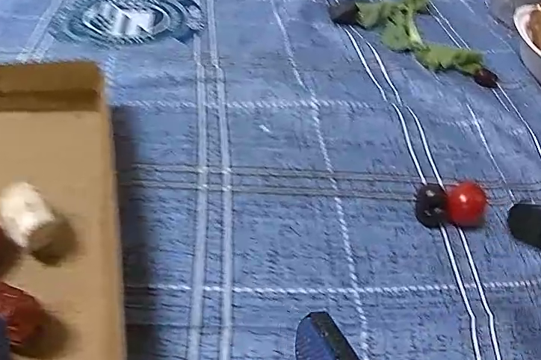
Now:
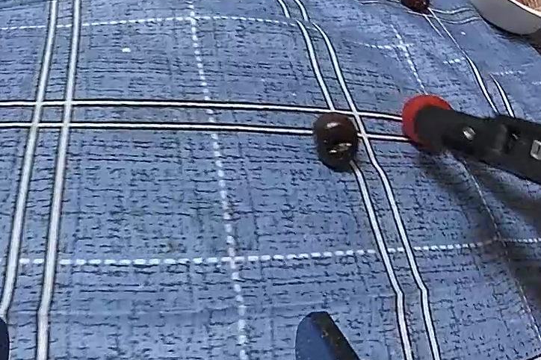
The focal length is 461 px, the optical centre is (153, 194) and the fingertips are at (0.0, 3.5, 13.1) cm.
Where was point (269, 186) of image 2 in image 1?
[378, 237]
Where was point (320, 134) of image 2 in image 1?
[419, 201]
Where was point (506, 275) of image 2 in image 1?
out of view
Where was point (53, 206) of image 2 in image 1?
[225, 249]
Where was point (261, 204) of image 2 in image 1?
[373, 251]
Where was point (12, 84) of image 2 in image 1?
[178, 152]
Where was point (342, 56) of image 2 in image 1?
[429, 133]
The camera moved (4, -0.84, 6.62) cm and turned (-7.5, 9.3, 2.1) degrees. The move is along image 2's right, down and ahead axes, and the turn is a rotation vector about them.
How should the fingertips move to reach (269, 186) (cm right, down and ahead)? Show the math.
Match in image 1: (378, 237)
Lens distortion: too large to triangulate
Depth ≈ 20.3 cm
Right of the camera = (x - centre x) × depth / focal length = (269 - 153) × 20.3 / 461 = 5.1 cm
Down from the camera = (y - centre y) × depth / focal length = (186 - 194) × 20.3 / 461 = -0.4 cm
Offset = (right, down, depth) - fingertips = (5.1, -0.4, 20.3) - (0.0, 3.5, 13.1) = (5.1, -3.9, 7.2) cm
Between the fingers? no
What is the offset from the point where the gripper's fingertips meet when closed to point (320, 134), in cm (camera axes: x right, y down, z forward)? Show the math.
Match in image 1: (419, 201)
Lens distortion: too large to triangulate
Depth ≈ 21.0 cm
Right of the camera ≈ 8.0 cm
Down from the camera ≈ -2.9 cm
Offset = (right, down, depth) - fingertips = (8.0, -2.9, 21.0) - (0.0, 3.5, 13.1) = (8.0, -6.4, 7.9) cm
Between the fingers? no
